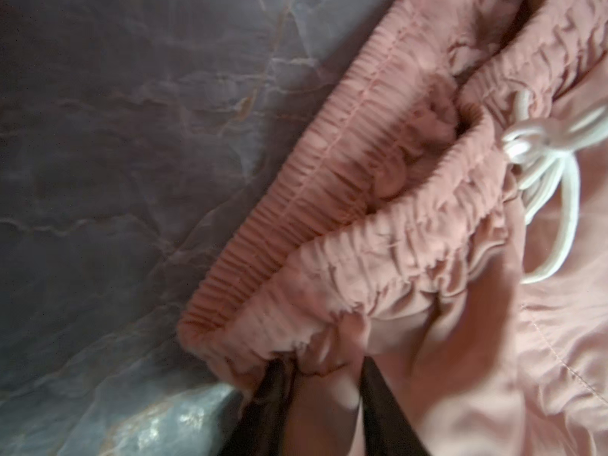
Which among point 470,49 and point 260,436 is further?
point 470,49

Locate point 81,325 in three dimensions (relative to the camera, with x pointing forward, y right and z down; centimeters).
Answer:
(8.5, -6.8, 2.8)

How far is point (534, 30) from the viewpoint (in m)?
0.094

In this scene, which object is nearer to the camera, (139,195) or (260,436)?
(260,436)

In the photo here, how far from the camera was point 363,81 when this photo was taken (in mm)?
96

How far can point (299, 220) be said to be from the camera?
9.6 centimetres

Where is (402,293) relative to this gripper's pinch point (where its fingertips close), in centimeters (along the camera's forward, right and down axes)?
(0.4, 3.2, -2.6)

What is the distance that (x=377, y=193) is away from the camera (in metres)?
0.099

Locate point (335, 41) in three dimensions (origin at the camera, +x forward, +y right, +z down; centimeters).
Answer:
(9.7, 1.3, -6.7)

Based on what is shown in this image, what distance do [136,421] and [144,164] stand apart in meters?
0.082

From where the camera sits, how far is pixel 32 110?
3.01 inches

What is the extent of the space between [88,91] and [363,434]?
12.4 centimetres

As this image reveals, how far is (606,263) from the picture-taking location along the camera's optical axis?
126mm

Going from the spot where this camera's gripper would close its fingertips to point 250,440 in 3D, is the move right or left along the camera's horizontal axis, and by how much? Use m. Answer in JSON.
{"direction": "left", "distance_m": 0.019}

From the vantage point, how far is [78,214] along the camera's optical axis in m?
0.082

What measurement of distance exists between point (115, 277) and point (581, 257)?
20.7 cm

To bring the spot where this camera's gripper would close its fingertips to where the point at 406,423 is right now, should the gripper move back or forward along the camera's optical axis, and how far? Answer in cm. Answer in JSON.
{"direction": "back", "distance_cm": 3.1}

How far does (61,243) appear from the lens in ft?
0.268

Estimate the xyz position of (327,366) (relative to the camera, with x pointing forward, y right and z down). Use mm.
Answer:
(82, 8, 41)

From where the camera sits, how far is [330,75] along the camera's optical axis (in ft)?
0.323

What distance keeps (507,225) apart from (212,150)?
0.120 m

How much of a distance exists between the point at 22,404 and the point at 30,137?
0.073m

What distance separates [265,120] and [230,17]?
3.2 centimetres

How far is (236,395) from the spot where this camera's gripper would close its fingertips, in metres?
0.035
